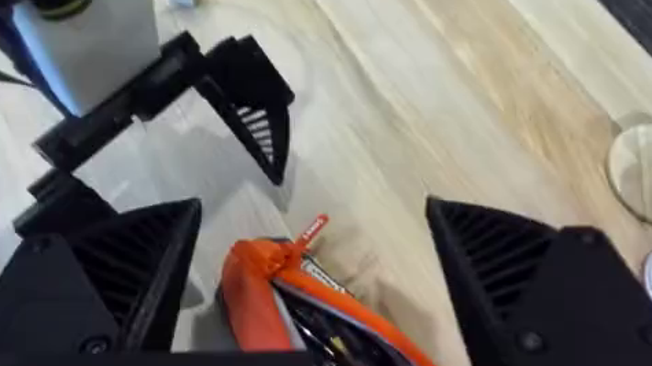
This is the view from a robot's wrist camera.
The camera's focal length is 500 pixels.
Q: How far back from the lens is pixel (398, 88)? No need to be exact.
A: About 19in from the camera.
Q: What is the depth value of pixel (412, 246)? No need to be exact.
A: Close to 17in.
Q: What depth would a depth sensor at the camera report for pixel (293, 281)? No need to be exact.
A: It's roughly 13in from the lens.
